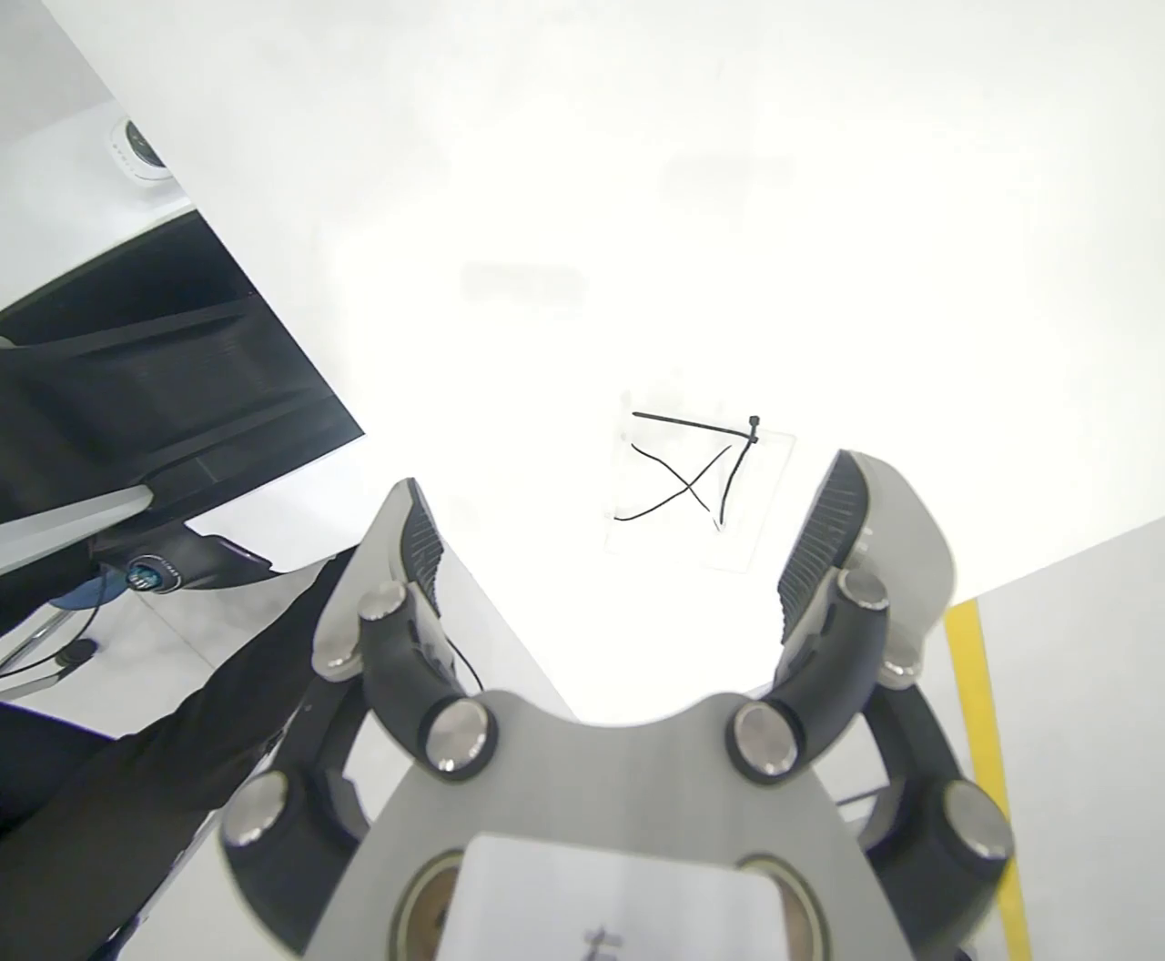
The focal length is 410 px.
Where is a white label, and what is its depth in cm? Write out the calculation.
Position in the image: (523, 899)
Opposite edges: (454, 897), (779, 897)
Size in pixels = 779 - 454 = 325 px
Actual size ≈ 3.5 cm
Depth = focal length · actual size / size in pixels = 410 · 3.5 / 325 = 4.4 cm
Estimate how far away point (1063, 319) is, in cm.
25.0
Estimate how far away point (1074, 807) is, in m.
1.45
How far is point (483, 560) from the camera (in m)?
0.28
